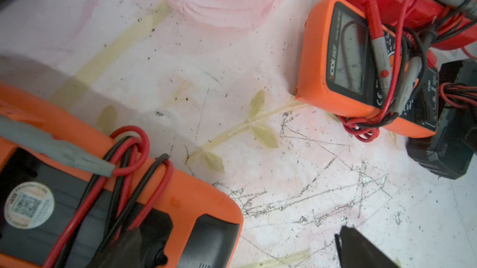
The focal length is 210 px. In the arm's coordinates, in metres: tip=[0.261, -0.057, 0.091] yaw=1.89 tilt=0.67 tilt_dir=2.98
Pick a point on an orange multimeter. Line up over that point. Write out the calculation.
Orange multimeter: at (339, 86)
Where the gripper would land: (223, 220)
Gap right in the image ≈ 0.088 m
Gap up in the image ≈ 0.082 m
Image right, in the arm's axes = (cos(yaw), sin(yaw)) = (cos(1.89), sin(1.89)) = (-0.314, 0.949)
Image up, in the arm's axes = (-sin(yaw), cos(yaw)) = (-0.949, -0.314)
Move = gap right * image right + gap up * image up = 0.088 * (-0.314, 0.949) + 0.082 * (-0.949, -0.314) = (-0.105, 0.058) m
Goal = tip + move = (0.261, -0.057) + (-0.105, 0.058) = (0.156, 0.001) m
Length of the move = sqrt((-0.105)^2 + 0.058^2) = 0.120 m
Lined up before moving (within 0.02 m)? 0.120 >= 0.02, so no
